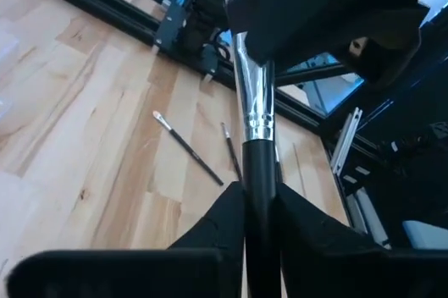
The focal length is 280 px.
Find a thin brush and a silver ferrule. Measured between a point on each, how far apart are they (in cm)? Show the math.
Thin brush: pixel (157, 114), depth ≈ 39.5 cm
Silver ferrule: pixel (254, 76), depth ≈ 9.9 cm
Gap in the image plane ≈ 12.1 cm
Depth gap = 39.5 - 9.9 = 29.6 cm
Distance = √(gap in the image plane² + depth gap²) = √(12.1² + 29.6²) = 32.0 cm
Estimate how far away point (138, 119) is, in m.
0.37
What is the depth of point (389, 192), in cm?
216.4
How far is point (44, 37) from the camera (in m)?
0.37
